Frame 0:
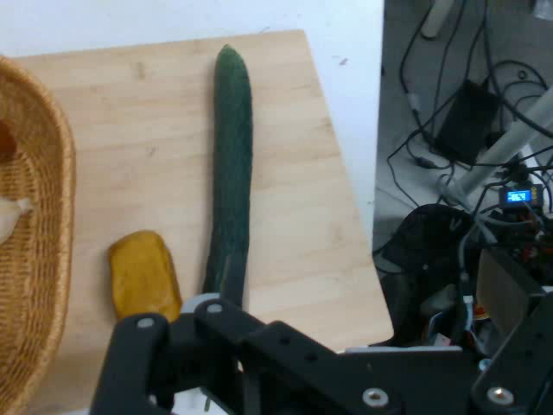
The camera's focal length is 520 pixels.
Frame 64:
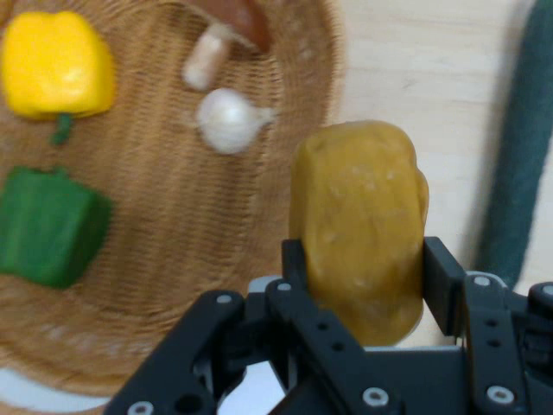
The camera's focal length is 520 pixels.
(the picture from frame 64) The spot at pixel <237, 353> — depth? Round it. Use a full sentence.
As far as I can tell, the spot at pixel <237, 353> is 14 cm from the camera.
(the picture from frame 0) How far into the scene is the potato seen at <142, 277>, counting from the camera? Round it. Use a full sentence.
Seen from the camera, the potato seen at <142, 277> lies at a depth of 43 cm.
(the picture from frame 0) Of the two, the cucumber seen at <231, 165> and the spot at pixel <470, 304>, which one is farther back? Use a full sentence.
From the camera's viewpoint, the farther of the cucumber seen at <231, 165> and the spot at pixel <470, 304> is the spot at pixel <470, 304>.
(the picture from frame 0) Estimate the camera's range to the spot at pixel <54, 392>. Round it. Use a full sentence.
Relative to the camera, the spot at pixel <54, 392> sits at a depth of 43 cm.
